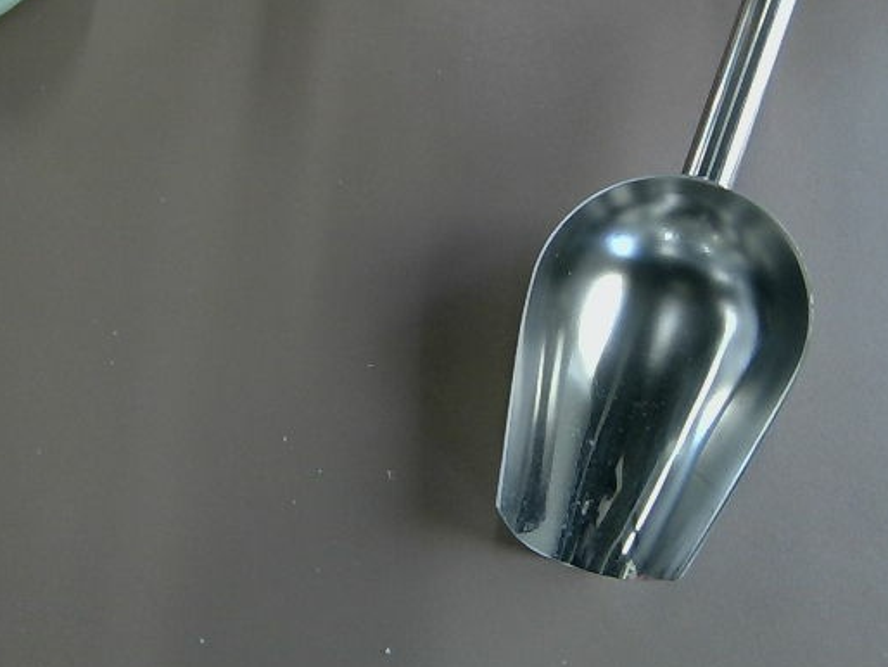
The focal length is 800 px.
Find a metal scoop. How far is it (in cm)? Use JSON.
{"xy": [659, 374], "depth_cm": 29.1}
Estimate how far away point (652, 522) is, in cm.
28.2
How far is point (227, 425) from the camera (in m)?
0.317
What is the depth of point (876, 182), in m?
0.325
